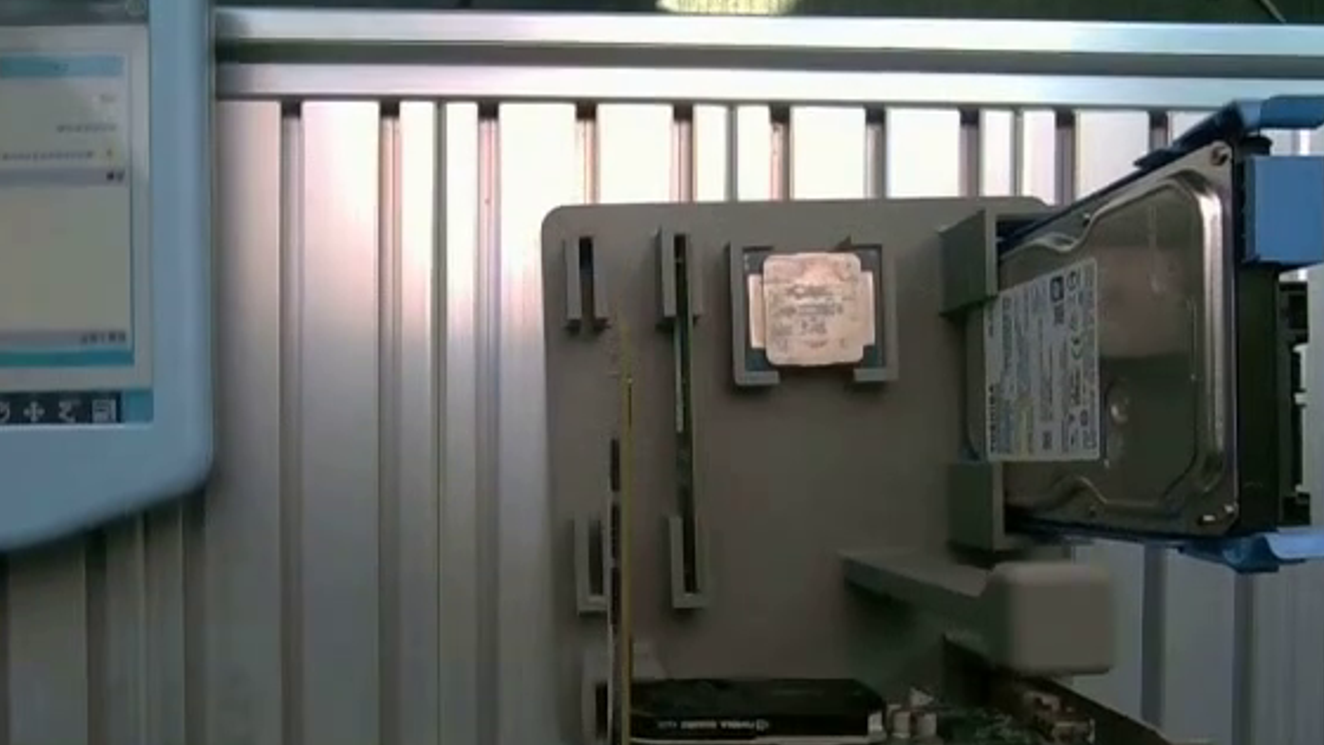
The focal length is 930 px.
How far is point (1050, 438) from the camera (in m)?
0.306
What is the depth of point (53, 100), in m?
0.341
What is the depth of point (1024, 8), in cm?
121.3
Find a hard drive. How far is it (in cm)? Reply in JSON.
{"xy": [1138, 415], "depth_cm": 26.2}
